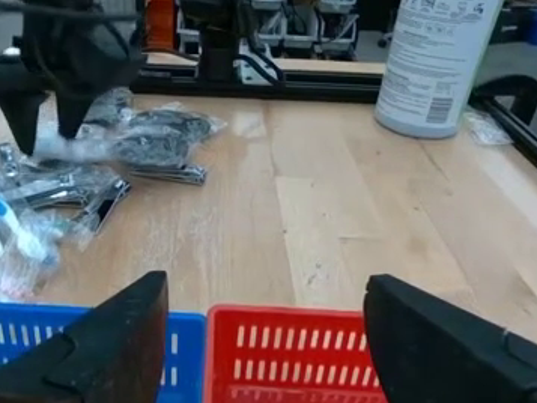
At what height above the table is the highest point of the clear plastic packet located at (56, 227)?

0.017 m.

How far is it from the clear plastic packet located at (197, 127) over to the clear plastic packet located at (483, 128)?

0.360 m.

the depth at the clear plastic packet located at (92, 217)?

0.423 m.

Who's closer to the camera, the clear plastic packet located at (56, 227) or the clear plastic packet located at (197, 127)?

The clear plastic packet located at (56, 227).

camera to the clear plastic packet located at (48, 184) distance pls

0.439 m.

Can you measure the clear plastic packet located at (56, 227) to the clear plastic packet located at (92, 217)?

0.035 m.

